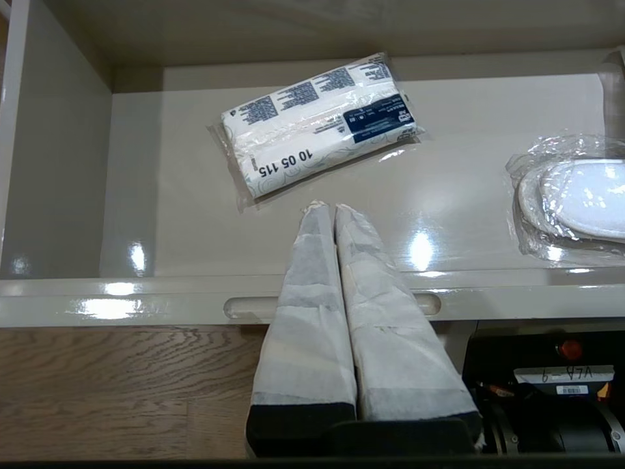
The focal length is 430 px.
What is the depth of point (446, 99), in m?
0.480
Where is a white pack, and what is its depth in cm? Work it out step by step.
Pixel: (319, 124)
Edges: (298, 82), (331, 168)
Size in the image = √((331 - 298)² + (168 - 82)²) = 92 px
Physical size ≈ 9.9 cm
Distance from the camera = focal length × physical size / size in the image = 430 × 9.9 / 92 = 46.3 cm
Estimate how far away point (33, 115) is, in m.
0.356
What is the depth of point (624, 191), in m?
0.423
